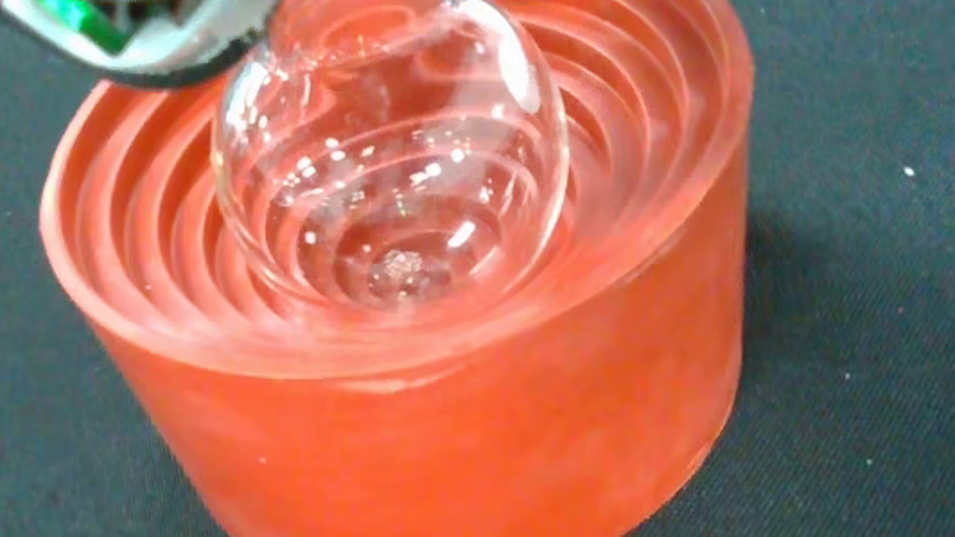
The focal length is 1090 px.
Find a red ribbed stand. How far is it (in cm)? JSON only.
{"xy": [417, 399], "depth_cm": 12.2}
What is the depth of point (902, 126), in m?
0.195
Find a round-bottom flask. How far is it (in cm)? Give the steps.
Location: (390, 148)
Endpoints: (212, 149), (568, 149)
Apparent size = 568 - 212 = 356 px
Real size ≈ 4.8 cm
Depth = focal length * real size / apparent size = 1090 * 4.8 / 356 = 14.7 cm
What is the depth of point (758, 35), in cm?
22.0
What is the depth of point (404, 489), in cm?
13.5
